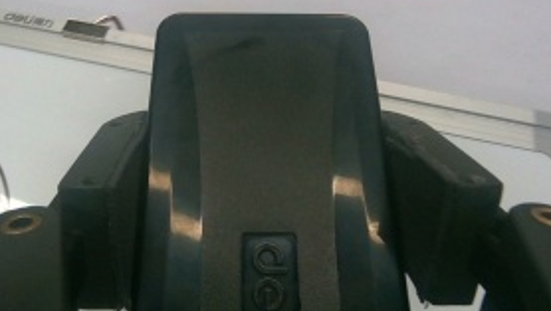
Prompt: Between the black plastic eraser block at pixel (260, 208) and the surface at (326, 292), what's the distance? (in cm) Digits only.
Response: 1.8

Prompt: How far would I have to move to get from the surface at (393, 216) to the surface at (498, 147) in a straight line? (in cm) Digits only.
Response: 10.7

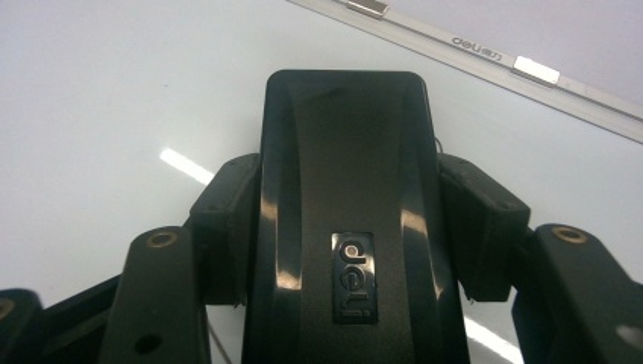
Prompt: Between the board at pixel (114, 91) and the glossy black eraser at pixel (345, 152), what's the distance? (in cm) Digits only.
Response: 10.8

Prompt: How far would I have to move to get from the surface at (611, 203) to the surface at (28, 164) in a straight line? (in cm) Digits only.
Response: 21.6

